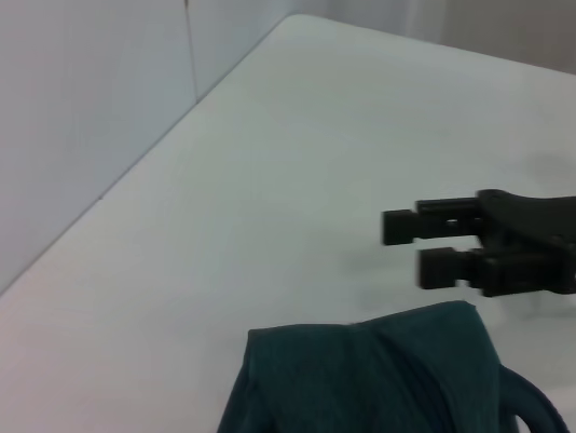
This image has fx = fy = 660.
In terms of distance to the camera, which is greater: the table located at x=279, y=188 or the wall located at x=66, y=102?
The table
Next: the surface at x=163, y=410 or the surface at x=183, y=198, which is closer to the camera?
The surface at x=163, y=410
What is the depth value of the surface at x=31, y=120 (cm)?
44.5 centimeters
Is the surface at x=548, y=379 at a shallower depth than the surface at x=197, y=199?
Yes
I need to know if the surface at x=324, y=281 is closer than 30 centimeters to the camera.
No
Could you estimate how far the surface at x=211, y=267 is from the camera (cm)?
50.3 centimeters
